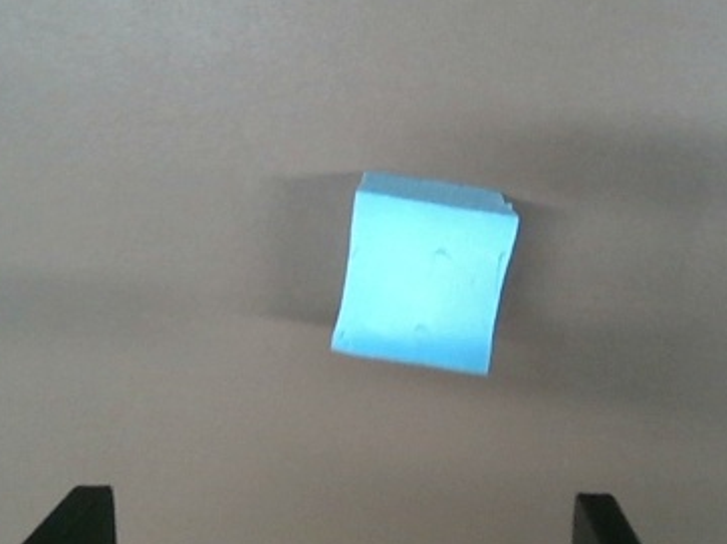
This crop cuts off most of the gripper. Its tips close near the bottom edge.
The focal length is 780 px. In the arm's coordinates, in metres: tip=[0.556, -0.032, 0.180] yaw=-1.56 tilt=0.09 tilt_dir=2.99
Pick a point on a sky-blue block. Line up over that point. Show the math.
Sky-blue block: pixel (430, 249)
Going straight down, the gripper lands at: (371, 349)
Error right in the picture ≈ 0.023 m
Error up in the picture ≈ 0.037 m
Picture right, in the arm's axes = (cos(yaw), sin(yaw)) = (cos(-1.56), sin(-1.56)) = (0.011, -1.000)
Picture up, in the arm's axes = (-sin(yaw), cos(yaw)) = (1.000, 0.011)
Move = error right * picture right + error up * picture up = 0.023 * (0.011, -1.000) + 0.037 * (1.000, 0.011) = (0.037, -0.023) m
Target = tip + move = (0.556, -0.032) + (0.037, -0.023) = (0.593, -0.055) m
Length of the move = sqrt(0.037^2 + (-0.023)^2) = 0.044 m
Lined up before the move (within 0.02 m)? 0.044 >= 0.02, so no
